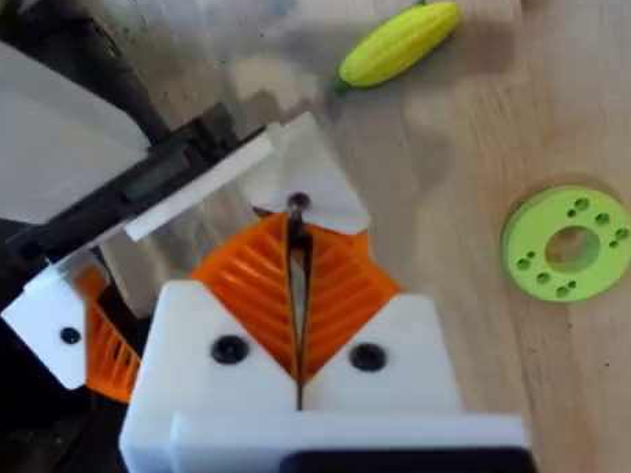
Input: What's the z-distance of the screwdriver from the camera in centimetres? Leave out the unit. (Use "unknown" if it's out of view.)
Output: unknown
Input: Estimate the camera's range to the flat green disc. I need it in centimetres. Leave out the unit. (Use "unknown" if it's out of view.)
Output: 39.2
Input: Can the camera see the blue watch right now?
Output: No
